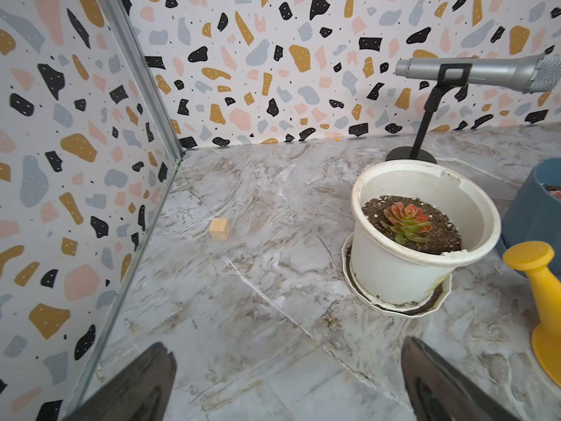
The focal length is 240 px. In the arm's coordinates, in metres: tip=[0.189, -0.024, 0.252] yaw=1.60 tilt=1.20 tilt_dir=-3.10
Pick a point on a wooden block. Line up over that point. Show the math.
Wooden block: at (220, 228)
Spot straight below the gripper: (295, 414)
Error right in the image: about -0.130 m
Error up in the image: about 0.250 m
Image right, in the arm's axes = (cos(yaw), sin(yaw)) = (cos(1.60), sin(1.60)) = (-0.029, 1.000)
Image up, in the arm's axes = (-sin(yaw), cos(yaw)) = (-1.000, -0.029)
Move = error right * image right + error up * image up = -0.130 * (-0.029, 1.000) + 0.250 * (-1.000, -0.029) = (-0.246, -0.137) m
Target = tip + move = (0.189, -0.024) + (-0.246, -0.137) = (-0.057, -0.161) m
Distance to move = sqrt((-0.246)^2 + (-0.137)^2) = 0.282 m
Lined up before the move (within 0.02 m)? 0.282 >= 0.02, so no
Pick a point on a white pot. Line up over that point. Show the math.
White pot: at (400, 274)
Spot straight below the gripper: (295, 414)
Error right in the image: about 0.133 m
Error up in the image: about 0.119 m
Image right, in the arm's axes = (cos(yaw), sin(yaw)) = (cos(1.60), sin(1.60)) = (-0.029, 1.000)
Image up, in the arm's axes = (-sin(yaw), cos(yaw)) = (-1.000, -0.029)
Move = error right * image right + error up * image up = 0.133 * (-0.029, 1.000) + 0.119 * (-1.000, -0.029) = (-0.123, 0.130) m
Target = tip + move = (0.189, -0.024) + (-0.123, 0.130) = (0.066, 0.106) m
Distance to move = sqrt((-0.123)^2 + 0.130^2) = 0.179 m
Lined up before the move (within 0.02 m)? 0.179 >= 0.02, so no
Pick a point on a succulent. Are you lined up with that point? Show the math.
Succulent: at (407, 218)
Spot straight below the gripper: (295, 414)
Error right in the image: about 0.155 m
Error up in the image: about 0.183 m
Image right, in the arm's axes = (cos(yaw), sin(yaw)) = (cos(1.60), sin(1.60)) = (-0.029, 1.000)
Image up, in the arm's axes = (-sin(yaw), cos(yaw)) = (-1.000, -0.029)
Move = error right * image right + error up * image up = 0.155 * (-0.029, 1.000) + 0.183 * (-1.000, -0.029) = (-0.187, 0.150) m
Target = tip + move = (0.189, -0.024) + (-0.187, 0.150) = (0.002, 0.126) m
Distance to move = sqrt((-0.187)^2 + 0.150^2) = 0.240 m
Lined up (within 0.02 m)? 0.240 >= 0.02, so no
